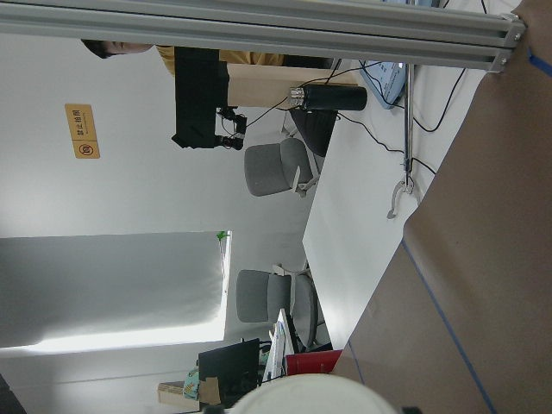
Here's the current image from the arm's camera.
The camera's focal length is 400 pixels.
is point (481, 227) nearer to camera compared to point (528, 131)
Answer yes or no.
no
is point (263, 22) nearer to camera compared to point (368, 208)
Answer yes or no.
yes
is point (238, 38) nearer to camera compared to point (340, 141)
Answer yes or no.
yes
what depth is point (538, 131) at
I need it in cm. Just the number.
48.4
Not the pixel distance, the real one: how far is point (238, 38) from point (263, 22)? I need it in cm. Just the number.
3.3
